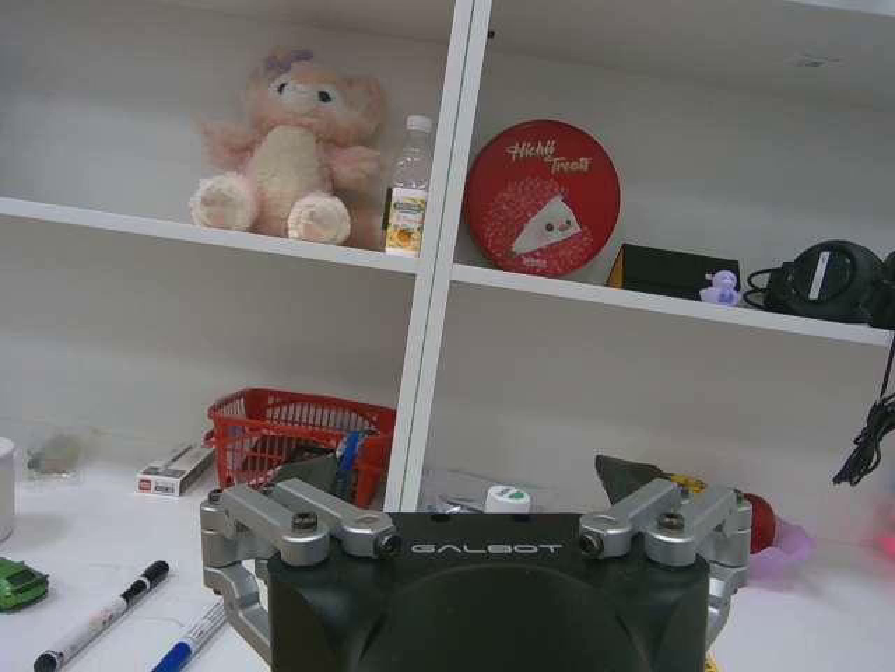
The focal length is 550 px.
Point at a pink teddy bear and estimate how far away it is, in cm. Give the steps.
Location: (297, 153)
Opposite edges: (203, 131), (379, 156)
Apparent span = √((379 − 203)² + (156 − 131)²) = 178 px
Actual span ≈ 23.5 cm
Depth = focal length × actual span ÷ apparent span = 550 × 23.5 ÷ 178 = 72.6 cm
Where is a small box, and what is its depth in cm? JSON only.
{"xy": [169, 476], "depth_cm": 70.8}
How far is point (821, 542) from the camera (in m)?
0.868
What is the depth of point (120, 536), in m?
0.589
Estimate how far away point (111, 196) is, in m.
0.838
